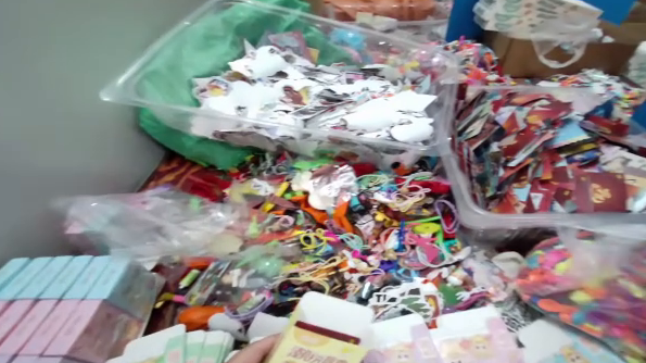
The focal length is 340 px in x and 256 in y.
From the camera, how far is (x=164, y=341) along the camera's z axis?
37.5 centimetres

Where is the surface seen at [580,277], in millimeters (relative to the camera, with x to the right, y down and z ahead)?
(259, 128, 302)

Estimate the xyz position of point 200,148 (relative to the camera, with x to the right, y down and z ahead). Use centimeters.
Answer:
(-21.3, -7.8, 65.9)

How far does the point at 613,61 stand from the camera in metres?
0.905

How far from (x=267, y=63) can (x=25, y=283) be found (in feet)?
1.696

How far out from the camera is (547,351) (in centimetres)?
30.7

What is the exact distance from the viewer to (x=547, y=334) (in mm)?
322

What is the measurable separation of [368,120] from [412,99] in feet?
0.352

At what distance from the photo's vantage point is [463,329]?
13.47 inches

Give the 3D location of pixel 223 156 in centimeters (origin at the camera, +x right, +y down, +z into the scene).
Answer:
(-17.1, -5.8, 64.1)

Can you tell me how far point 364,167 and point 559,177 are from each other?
284 mm

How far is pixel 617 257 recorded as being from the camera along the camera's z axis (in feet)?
1.017

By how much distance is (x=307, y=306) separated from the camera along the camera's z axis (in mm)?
282

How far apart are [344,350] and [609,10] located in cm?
139.7

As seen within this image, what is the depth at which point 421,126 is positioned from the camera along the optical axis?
1.616ft

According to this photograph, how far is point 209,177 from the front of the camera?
67.5cm

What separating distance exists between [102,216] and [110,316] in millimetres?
151
